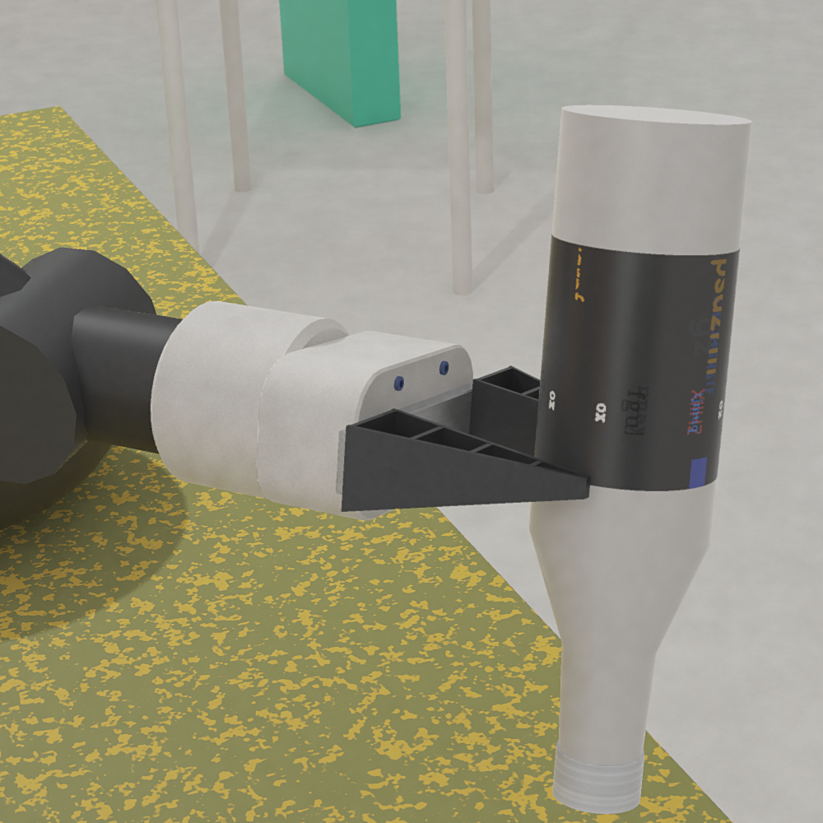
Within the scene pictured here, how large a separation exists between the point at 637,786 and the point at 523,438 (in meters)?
0.13

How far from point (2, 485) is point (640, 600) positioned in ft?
1.23

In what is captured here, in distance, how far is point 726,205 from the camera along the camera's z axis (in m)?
0.62

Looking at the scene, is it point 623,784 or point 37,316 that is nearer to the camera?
point 623,784

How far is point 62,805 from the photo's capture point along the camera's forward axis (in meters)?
0.79

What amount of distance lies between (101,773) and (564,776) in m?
0.22

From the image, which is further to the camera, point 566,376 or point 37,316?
point 37,316

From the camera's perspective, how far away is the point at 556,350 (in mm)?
642

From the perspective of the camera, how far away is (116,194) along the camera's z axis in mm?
1381

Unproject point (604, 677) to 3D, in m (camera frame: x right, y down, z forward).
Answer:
(0.063, 0.087, 0.665)

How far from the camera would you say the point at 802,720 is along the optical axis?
189.2 centimetres

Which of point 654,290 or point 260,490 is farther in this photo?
point 260,490

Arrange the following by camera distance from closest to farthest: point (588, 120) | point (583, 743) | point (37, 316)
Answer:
point (588, 120) → point (583, 743) → point (37, 316)

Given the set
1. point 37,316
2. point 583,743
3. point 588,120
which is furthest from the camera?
point 37,316

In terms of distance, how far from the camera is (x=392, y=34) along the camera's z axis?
3.36 meters

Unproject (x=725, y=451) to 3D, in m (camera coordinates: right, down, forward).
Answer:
(0.366, 0.047, 2.360)

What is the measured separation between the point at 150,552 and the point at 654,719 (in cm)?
103.0

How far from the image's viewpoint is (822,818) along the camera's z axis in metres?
1.76

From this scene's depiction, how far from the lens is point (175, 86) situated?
2.69 meters

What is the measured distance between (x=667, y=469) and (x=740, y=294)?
7.072 feet

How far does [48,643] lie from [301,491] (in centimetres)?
26.5

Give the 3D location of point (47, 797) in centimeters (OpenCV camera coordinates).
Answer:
(-14.4, 15.2, 79.8)

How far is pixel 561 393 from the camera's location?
641mm
